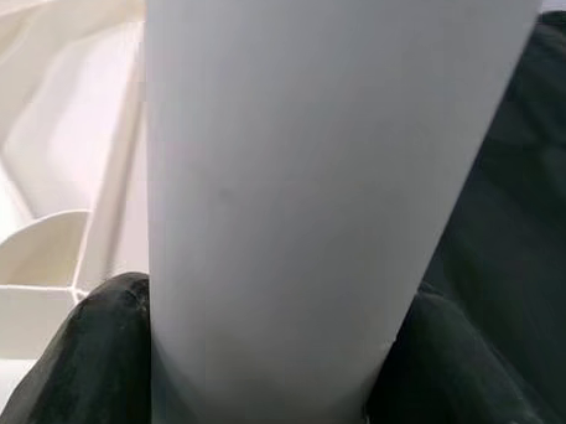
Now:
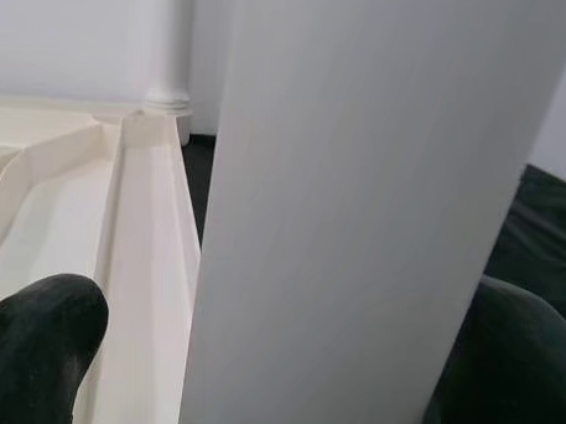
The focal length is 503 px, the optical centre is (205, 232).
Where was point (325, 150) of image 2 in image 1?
out of view
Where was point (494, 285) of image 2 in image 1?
on the gripper
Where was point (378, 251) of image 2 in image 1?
out of view
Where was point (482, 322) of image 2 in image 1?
on the gripper
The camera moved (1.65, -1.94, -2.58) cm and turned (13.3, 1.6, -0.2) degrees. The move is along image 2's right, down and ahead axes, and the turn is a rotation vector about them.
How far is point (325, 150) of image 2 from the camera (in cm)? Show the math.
In image 1: out of view, so can't triangulate
Depth by eye ≈ 5.5 cm
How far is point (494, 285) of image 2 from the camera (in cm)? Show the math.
In image 1: it moves with the camera, so can't triangulate
Depth by eye ≈ 7.5 cm
